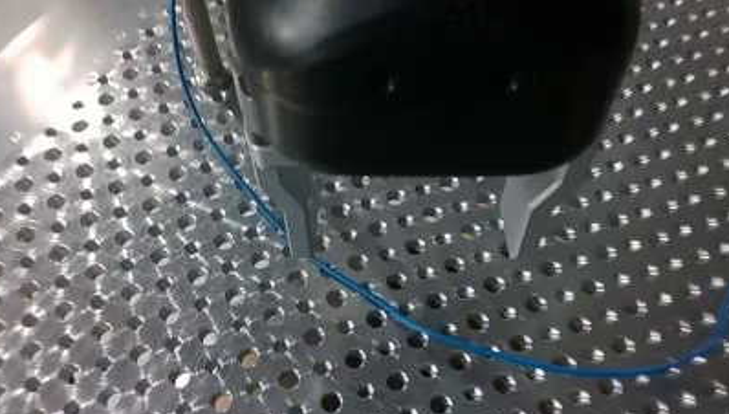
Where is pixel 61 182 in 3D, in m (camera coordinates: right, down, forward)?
(-0.147, -0.012, 0.273)

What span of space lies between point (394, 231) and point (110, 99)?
6.58 inches

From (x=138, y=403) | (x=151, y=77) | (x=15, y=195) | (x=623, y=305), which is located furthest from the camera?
(x=151, y=77)

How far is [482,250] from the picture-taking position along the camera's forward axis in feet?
0.857

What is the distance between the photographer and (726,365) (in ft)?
0.778

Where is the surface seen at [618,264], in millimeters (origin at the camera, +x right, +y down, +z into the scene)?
(118, 27, 259)

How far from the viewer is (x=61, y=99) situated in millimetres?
297

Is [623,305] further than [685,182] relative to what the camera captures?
No

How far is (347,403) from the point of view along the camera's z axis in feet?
0.743

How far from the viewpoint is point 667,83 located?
0.317 meters

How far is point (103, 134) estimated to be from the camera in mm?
287

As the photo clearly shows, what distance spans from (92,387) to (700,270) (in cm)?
27.3

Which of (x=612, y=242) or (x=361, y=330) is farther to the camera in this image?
(x=612, y=242)

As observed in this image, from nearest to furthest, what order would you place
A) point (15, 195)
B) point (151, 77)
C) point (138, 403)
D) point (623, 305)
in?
point (138, 403) < point (623, 305) < point (15, 195) < point (151, 77)

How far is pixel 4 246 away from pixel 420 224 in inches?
7.55

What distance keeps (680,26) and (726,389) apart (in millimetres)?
216

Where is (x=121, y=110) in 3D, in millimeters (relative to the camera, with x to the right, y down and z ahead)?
(-127, -50, 295)

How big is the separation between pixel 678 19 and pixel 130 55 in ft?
1.058

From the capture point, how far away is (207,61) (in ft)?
0.946

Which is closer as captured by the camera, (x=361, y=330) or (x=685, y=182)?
(x=361, y=330)

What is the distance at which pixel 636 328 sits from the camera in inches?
9.60

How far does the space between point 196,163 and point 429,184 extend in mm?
117

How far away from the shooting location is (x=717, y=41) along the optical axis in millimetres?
331
